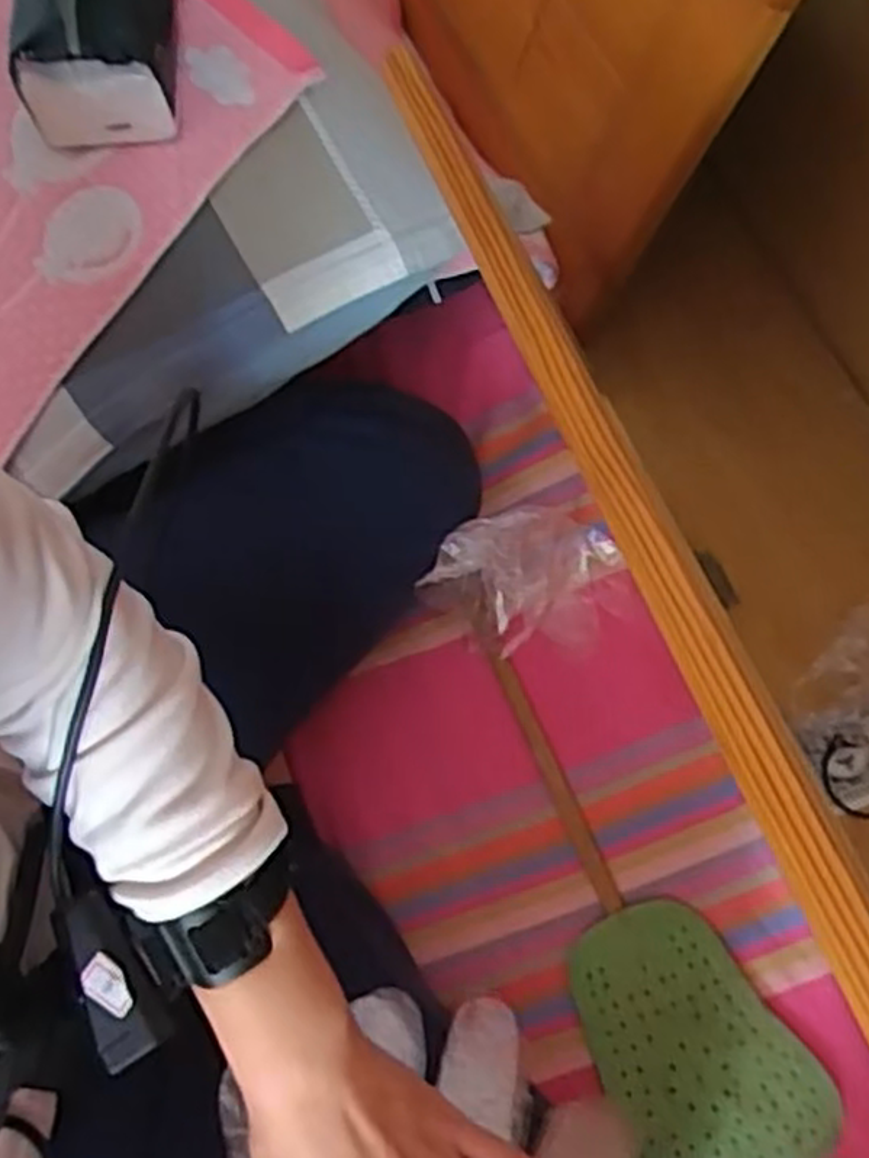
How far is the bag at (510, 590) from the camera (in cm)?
66.1
